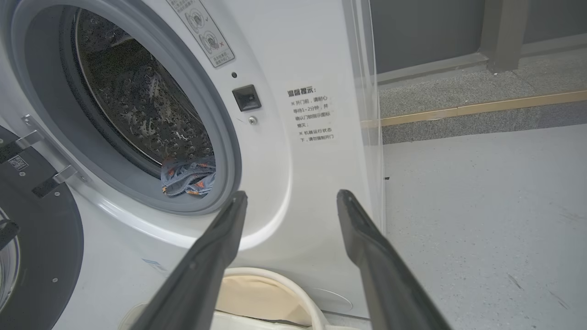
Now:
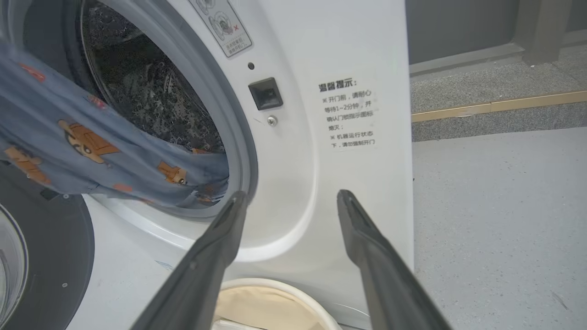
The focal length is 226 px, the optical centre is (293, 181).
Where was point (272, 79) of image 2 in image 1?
[252, 85]
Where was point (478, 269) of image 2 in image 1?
[444, 256]
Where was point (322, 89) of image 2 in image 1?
[290, 94]
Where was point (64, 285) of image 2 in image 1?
[54, 280]
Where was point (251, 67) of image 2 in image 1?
[234, 75]
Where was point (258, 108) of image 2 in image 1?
[241, 110]
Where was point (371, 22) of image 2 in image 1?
[323, 45]
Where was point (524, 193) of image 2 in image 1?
[486, 188]
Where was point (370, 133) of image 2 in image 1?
[329, 129]
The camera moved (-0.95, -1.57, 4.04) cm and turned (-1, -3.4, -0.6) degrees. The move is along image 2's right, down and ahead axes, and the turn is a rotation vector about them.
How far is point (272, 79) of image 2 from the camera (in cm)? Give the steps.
Same point in image 1: (252, 85)
Lens distortion: small
Without the rotation = (252, 85) rotated by (1, 3.4, 0.6) degrees = (266, 81)
Shift in x = 266 - 272 = -6 px, too small to triangulate
Depth by eye ≈ 17.8 cm
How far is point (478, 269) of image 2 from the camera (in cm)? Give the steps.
Same point in image 1: (444, 256)
Lens distortion: too large to triangulate
Depth by eye ≈ 50.2 cm
